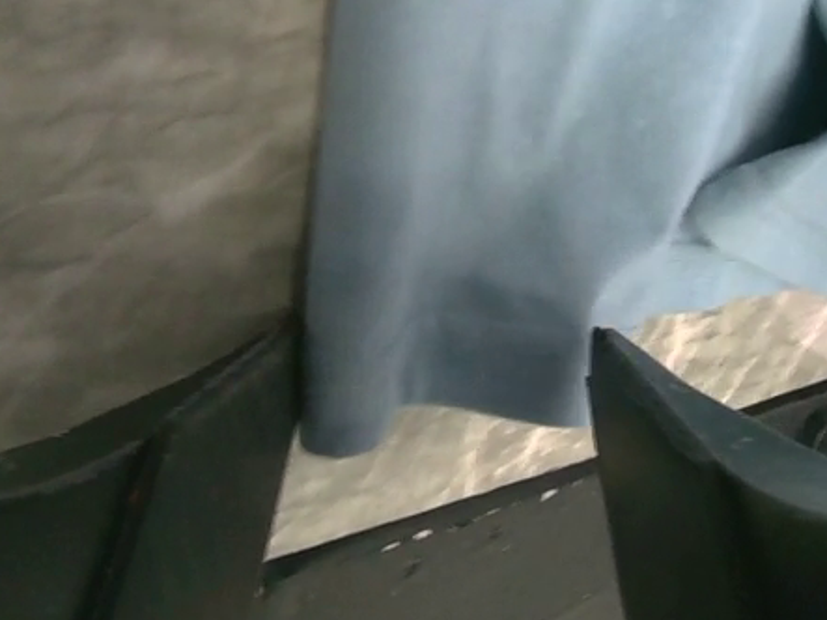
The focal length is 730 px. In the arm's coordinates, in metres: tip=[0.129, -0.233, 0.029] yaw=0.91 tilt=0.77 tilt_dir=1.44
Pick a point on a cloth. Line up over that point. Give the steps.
Cloth: pixel (631, 27)
Spot straight below the gripper: (400, 307)
Error right in the image ≈ 0.066 m
Error up in the image ≈ 0.051 m
Image right, in the arm's axes = (cos(yaw), sin(yaw)) = (cos(0.91), sin(0.91)) = (0.614, 0.790)
Image up, in the arm's axes = (-sin(yaw), cos(yaw)) = (-0.790, 0.614)
Move = error right · image right + error up · image up = 0.066 · (0.614, 0.790) + 0.051 · (-0.790, 0.614) = (0.000, 0.083) m
Target = tip + move = (0.129, -0.233) + (0.000, 0.083) = (0.129, -0.150) m
Length of the move = √(0.000² + 0.083²) = 0.083 m
Lined up already (within 0.02 m)? 0.083 ≥ 0.02, so no
